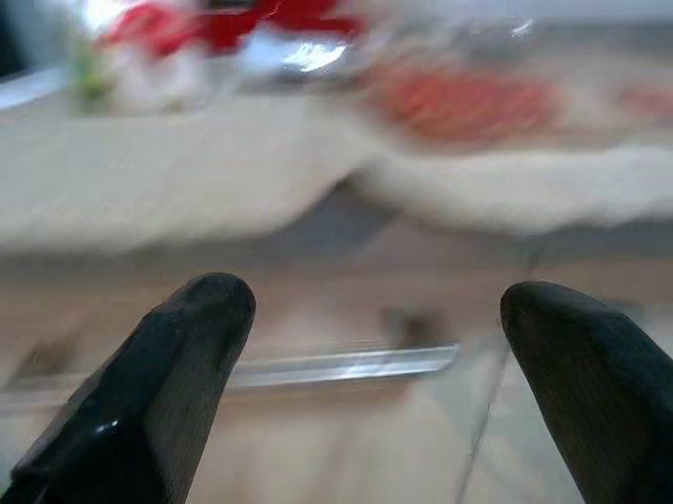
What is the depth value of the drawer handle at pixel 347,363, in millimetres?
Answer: 210
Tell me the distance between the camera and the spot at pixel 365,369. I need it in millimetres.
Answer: 214
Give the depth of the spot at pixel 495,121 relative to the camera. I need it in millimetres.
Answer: 190
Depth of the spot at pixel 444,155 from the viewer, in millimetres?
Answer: 170
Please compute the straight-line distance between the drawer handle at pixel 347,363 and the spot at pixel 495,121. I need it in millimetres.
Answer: 132
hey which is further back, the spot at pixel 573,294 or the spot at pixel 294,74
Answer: spot at pixel 294,74
